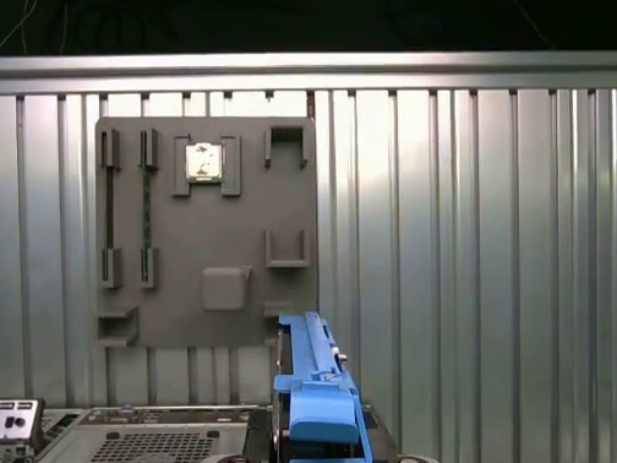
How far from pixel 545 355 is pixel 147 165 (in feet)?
1.40

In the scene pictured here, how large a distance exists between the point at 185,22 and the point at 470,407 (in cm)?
119.2

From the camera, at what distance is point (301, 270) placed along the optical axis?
463 mm

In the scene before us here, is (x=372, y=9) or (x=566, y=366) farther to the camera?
(x=372, y=9)

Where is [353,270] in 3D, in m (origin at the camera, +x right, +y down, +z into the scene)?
(0.043, 0.038, 0.474)

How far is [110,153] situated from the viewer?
426 mm

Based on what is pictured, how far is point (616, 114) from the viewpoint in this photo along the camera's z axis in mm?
494

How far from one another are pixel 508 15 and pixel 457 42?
6.28 inches

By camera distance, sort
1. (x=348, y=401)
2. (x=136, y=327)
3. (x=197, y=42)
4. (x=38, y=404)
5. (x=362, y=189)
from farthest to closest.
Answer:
(x=197, y=42) > (x=362, y=189) > (x=136, y=327) > (x=38, y=404) > (x=348, y=401)

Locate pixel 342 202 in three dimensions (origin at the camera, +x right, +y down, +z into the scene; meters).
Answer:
(0.032, -0.028, 0.473)

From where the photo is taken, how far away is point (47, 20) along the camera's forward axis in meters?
1.27

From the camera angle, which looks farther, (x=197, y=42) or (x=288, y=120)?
(x=197, y=42)

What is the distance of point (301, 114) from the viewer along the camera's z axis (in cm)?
47.1

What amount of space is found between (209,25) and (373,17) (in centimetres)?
44.0

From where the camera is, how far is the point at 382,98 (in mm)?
476

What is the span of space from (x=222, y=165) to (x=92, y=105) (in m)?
0.14

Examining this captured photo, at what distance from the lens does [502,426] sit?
48.2 cm

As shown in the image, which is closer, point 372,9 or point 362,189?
point 362,189

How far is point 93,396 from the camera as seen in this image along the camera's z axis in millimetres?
454

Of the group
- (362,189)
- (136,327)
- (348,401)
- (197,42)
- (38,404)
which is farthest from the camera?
(197,42)

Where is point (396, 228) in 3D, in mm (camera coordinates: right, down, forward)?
(85, -3, 477)

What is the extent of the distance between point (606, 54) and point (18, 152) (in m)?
0.58

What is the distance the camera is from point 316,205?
18.48 inches
